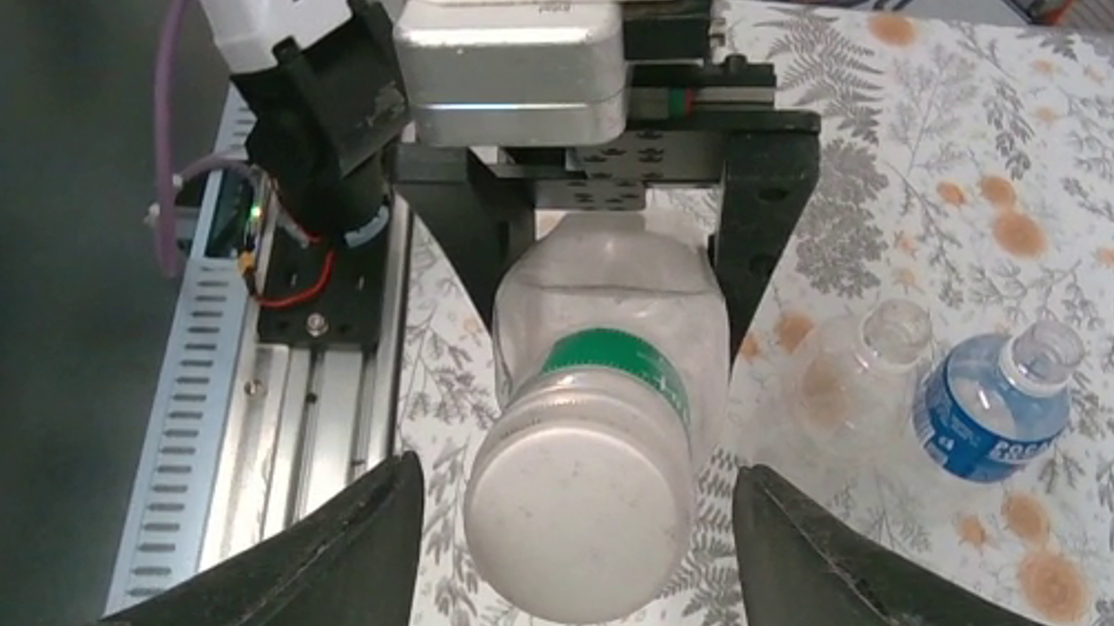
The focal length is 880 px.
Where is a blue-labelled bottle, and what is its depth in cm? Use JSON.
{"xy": [995, 405], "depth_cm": 40.8}
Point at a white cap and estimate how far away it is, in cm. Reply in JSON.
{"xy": [580, 493], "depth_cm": 14.8}
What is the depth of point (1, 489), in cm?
45.5
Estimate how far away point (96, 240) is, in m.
0.53
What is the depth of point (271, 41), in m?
0.41
